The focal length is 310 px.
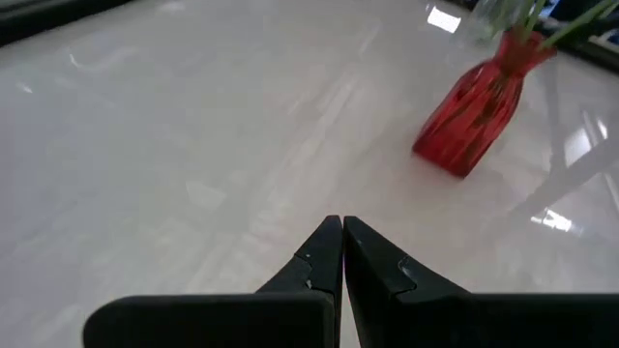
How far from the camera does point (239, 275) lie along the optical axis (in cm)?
17.6

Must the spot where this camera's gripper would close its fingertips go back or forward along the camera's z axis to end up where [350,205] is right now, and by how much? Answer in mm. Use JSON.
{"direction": "forward", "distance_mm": 116}

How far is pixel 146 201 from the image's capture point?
0.190 meters

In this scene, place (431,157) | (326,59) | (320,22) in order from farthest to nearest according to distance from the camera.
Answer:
(320,22)
(326,59)
(431,157)

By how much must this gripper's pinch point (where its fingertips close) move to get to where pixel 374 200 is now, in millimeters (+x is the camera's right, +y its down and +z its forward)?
(36, -1, 125)

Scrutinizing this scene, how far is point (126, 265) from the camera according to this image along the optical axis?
165 mm

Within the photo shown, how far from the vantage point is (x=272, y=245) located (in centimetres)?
19.2

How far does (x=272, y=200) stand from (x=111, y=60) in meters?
0.185

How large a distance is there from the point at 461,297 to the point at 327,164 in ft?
0.689

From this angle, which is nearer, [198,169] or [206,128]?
[198,169]

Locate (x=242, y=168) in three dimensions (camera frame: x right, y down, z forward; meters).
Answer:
(-0.050, -0.006, 0.223)

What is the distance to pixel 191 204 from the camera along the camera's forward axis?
0.196 meters

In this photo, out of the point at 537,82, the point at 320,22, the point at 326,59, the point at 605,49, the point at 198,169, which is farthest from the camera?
the point at 605,49

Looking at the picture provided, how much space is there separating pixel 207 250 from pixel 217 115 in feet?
0.377

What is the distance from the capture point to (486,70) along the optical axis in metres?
0.225

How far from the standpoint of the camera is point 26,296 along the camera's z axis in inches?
5.75

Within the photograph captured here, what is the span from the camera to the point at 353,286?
86 mm

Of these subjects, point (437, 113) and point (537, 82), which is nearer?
point (437, 113)

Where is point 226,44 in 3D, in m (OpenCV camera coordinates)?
(-0.086, -0.133, 0.313)

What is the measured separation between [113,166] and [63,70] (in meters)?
0.107

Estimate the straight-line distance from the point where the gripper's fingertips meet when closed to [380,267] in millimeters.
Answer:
41

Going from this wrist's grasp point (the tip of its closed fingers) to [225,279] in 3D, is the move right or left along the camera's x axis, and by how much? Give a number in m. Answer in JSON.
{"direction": "left", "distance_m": 0.058}

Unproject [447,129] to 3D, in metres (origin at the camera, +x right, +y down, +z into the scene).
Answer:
(0.108, -0.039, 0.251)

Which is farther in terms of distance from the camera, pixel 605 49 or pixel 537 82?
pixel 605 49

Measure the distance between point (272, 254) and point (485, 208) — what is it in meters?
0.182

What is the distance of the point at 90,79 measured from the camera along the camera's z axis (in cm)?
23.9

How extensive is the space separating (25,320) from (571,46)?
2.505 ft
